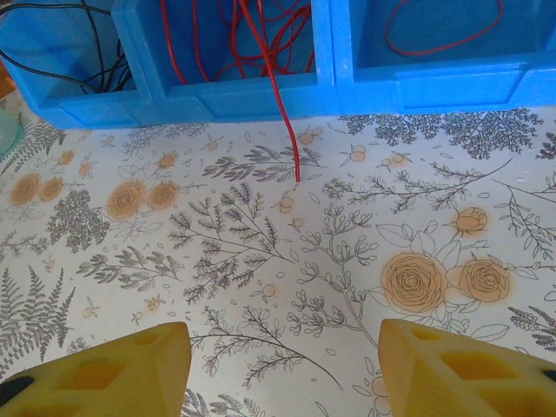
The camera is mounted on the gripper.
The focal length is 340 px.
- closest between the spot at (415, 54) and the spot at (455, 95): The spot at (455, 95).
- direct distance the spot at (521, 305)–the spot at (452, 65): 149 millimeters.
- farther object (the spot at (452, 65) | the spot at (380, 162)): The spot at (380, 162).
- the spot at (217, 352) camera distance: 235 millimeters.
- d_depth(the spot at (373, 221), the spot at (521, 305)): 47 millimeters.
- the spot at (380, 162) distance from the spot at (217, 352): 182 millimeters.
